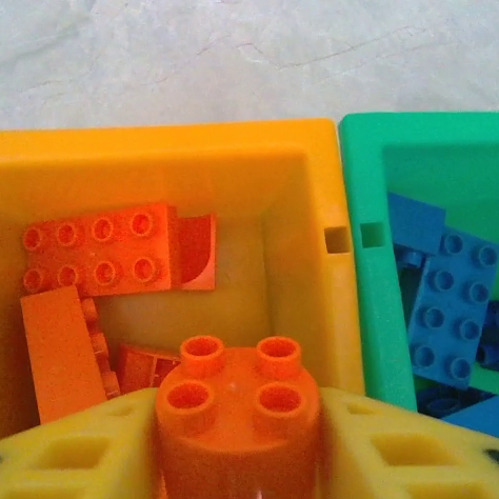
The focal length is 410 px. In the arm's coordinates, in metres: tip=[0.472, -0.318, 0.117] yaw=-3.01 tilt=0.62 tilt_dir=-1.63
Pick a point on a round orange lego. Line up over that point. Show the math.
Round orange lego: pixel (234, 404)
Where the gripper would land: (239, 410)
Gap right in the picture ≈ -0.003 m
Gap up in the picture ≈ 0.004 m
Picture right, in the arm's axes = (cos(yaw), sin(yaw)) = (cos(-3.01), sin(-3.01)) = (-0.991, -0.131)
Picture up, in the arm's axes = (-sin(yaw), cos(yaw)) = (0.131, -0.991)
Move = gap right · picture right + gap up · picture up = -0.003 · (-0.991, -0.131) + 0.004 · (0.131, -0.991) = (0.003, -0.004) m
New position = tip + move = (0.472, -0.318) + (0.003, -0.004) = (0.475, -0.322) m
Length of the move = √(0.003² + (-0.004)²) = 0.005 m
Already lined up (within 0.02 m)? 0.005 < 0.02, so yes
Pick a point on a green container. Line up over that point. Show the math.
Green container: pixel (453, 126)
Where the gripper would land: (239, 410)
Gap right in the picture ≈ 0.064 m
Gap up in the picture ≈ 0.074 m
Picture right, in the arm's axes = (cos(yaw), sin(yaw)) = (cos(-3.01), sin(-3.01)) = (-0.991, -0.131)
Picture up, in the arm's axes = (-sin(yaw), cos(yaw)) = (0.131, -0.991)
Move = gap right · picture right + gap up · picture up = 0.064 · (-0.991, -0.131) + 0.074 · (0.131, -0.991) = (-0.054, -0.082) m
New position = tip + move = (0.472, -0.318) + (-0.054, -0.082) = (0.418, -0.400) m
Length of the move = √((-0.054)² + (-0.082)²) = 0.098 m
Already lined up (within 0.02 m)? 0.098 ≥ 0.02, so no
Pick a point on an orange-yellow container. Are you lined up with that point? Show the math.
Orange-yellow container: pixel (117, 142)
Where the gripper would land: (239, 410)
Gap right in the picture ≈ -0.031 m
Gap up in the picture ≈ 0.067 m
Picture right, in the arm's axes = (cos(yaw), sin(yaw)) = (cos(-3.01), sin(-3.01)) = (-0.991, -0.131)
Picture up, in the arm's axes = (-sin(yaw), cos(yaw)) = (0.131, -0.991)
Move = gap right · picture right + gap up · picture up = -0.031 · (-0.991, -0.131) + 0.067 · (0.131, -0.991) = (0.039, -0.062) m
New position = tip + move = (0.472, -0.318) + (0.039, -0.062) = (0.511, -0.380) m
Length of the move = √(0.039² + (-0.062)²) = 0.073 m
Lined up (within 0.02 m)? 0.073 ≥ 0.02, so no
